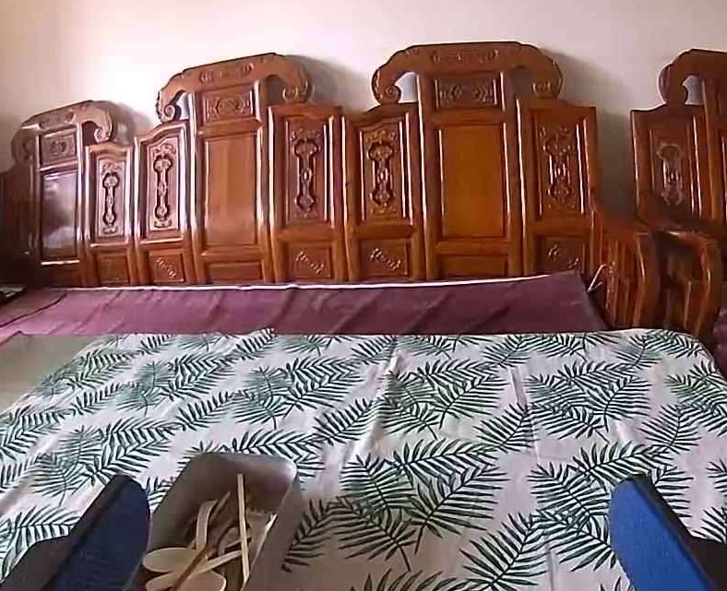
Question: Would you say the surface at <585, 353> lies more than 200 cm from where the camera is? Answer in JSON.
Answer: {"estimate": false}

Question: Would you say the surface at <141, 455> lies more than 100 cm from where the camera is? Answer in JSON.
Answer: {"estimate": false}

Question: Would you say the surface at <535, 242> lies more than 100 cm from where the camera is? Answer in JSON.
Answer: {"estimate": true}

